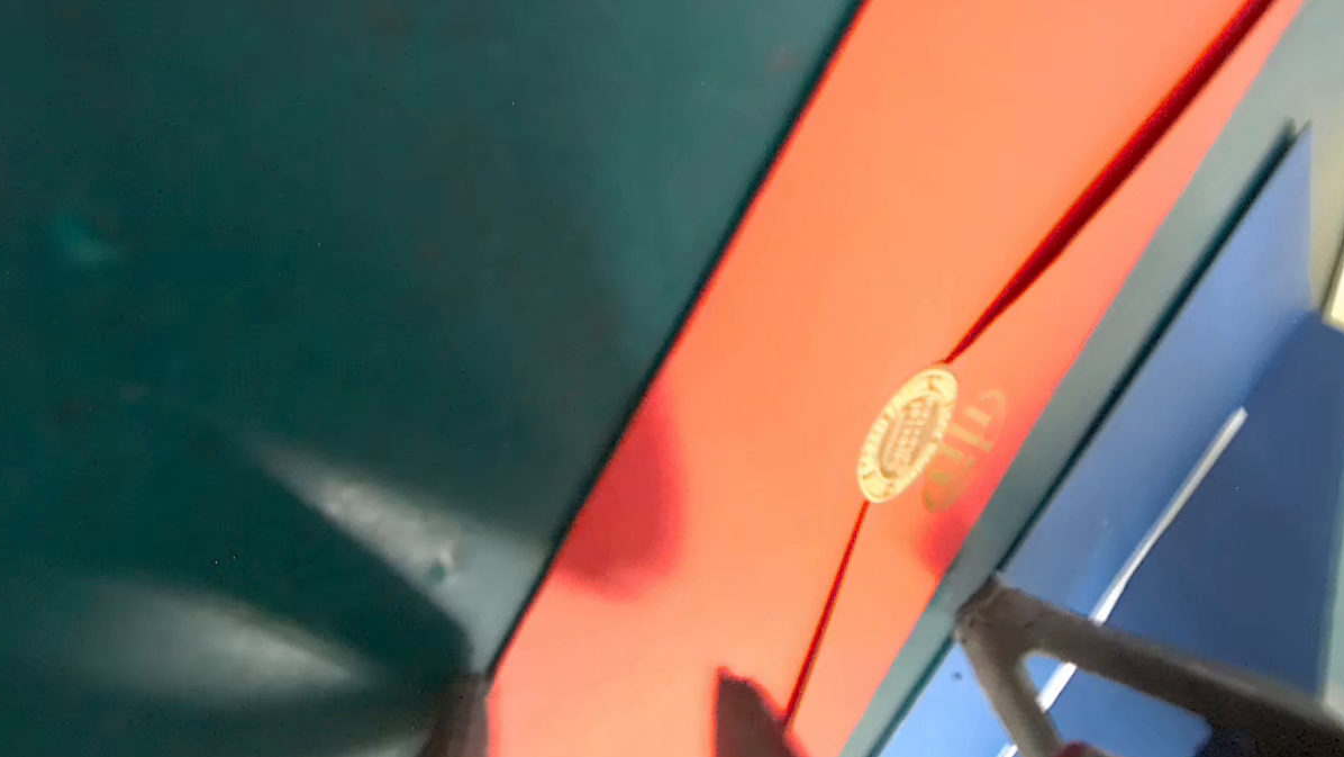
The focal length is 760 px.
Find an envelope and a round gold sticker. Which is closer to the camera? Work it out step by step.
Envelope: at (1081, 2), depth ≈ 11.0 cm
Round gold sticker: at (908, 430), depth ≈ 13.1 cm
Depths: 11.0 < 13.1
Answer: envelope
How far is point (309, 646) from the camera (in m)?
0.08
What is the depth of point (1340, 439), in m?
0.24
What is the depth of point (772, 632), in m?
0.13
